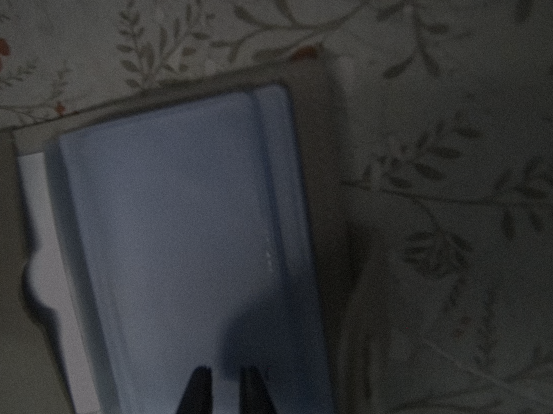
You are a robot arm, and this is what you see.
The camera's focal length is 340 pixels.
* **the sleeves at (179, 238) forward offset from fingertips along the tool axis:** 20 millimeters
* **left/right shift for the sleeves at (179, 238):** left 13 millimeters
